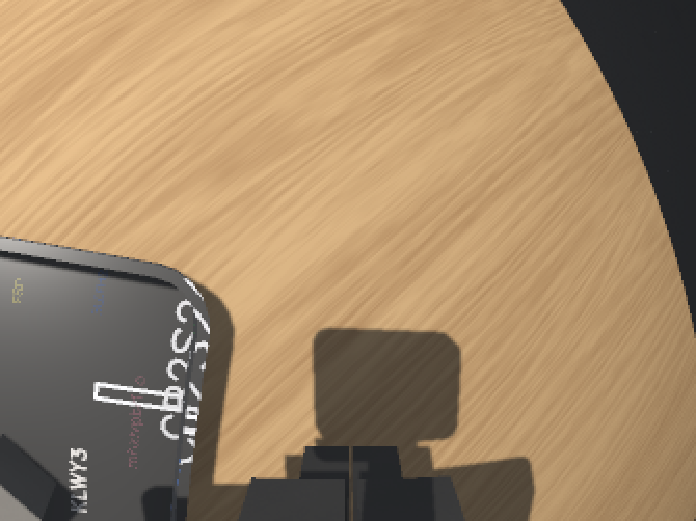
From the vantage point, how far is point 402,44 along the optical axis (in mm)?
156

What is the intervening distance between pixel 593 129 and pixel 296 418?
19.4cm

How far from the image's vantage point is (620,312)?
20.9 centimetres

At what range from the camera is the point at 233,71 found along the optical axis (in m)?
0.133

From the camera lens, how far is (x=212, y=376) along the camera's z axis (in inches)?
5.20

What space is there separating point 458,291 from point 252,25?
12.0 centimetres

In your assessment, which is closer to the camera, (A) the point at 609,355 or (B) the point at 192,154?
(B) the point at 192,154

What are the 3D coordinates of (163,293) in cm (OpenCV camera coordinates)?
(-5.4, 0.9, 12.4)

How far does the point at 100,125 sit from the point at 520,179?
158 mm

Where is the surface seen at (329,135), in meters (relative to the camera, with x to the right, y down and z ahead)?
(-0.006, -0.042, 0.146)

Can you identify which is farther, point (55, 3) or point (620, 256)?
point (620, 256)

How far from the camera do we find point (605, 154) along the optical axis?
0.663 feet

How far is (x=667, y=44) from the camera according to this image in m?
1.309

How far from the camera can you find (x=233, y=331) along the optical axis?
135 mm

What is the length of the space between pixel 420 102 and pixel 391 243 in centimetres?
5.5

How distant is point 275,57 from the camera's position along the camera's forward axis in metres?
0.138
